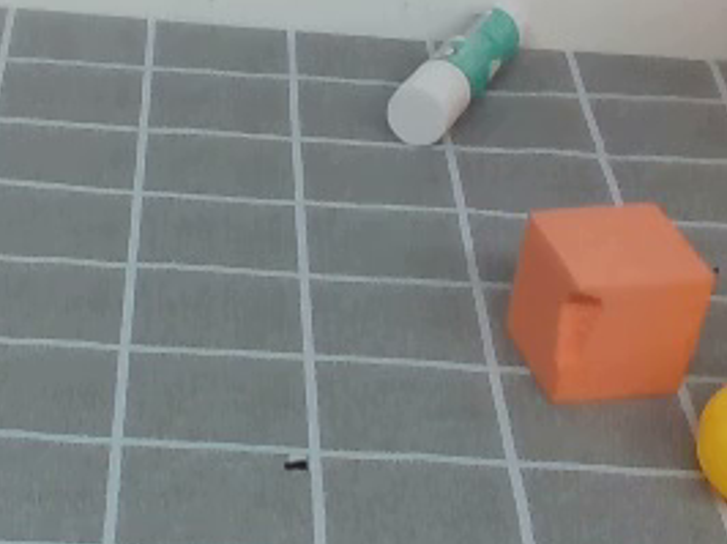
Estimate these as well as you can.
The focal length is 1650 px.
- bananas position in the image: no bananas in this image
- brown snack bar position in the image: not in the image
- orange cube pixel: x=619, y=299
